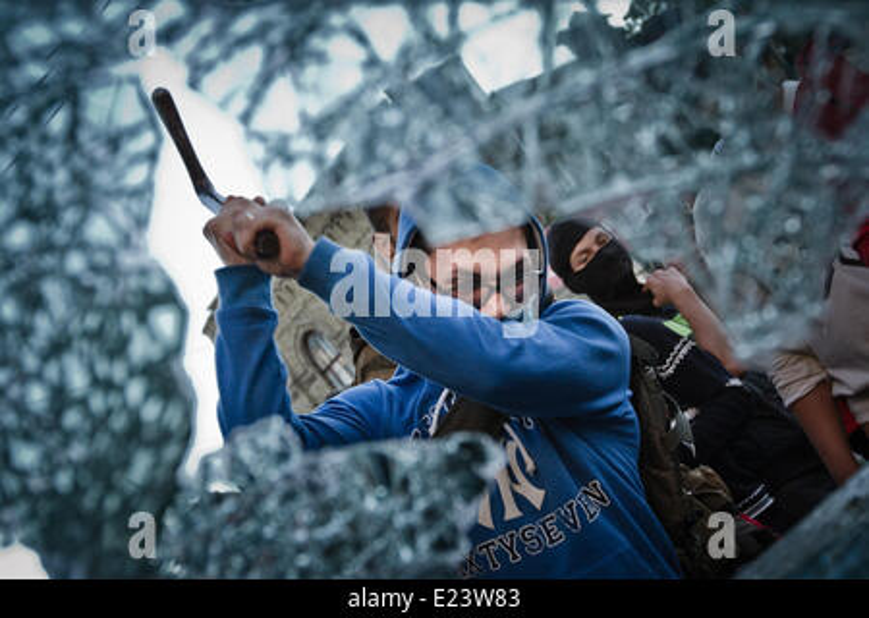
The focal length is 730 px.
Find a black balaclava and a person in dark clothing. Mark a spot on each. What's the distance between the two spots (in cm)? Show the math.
Black balaclava: at (599, 271), depth: about 184.8 cm
Person in dark clothing: at (701, 375), depth: about 165.6 cm
Offset across the image: about 31.2 cm
Depth offset = 184.8 - 165.6 = 19.2 cm
Total distance = sqrt(offset across the image^2 + depth offset^2) = sqrt(31.2^2 + 19.2^2) = 36.6 cm
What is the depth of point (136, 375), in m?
1.01
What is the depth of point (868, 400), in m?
1.37
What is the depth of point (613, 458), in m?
1.19
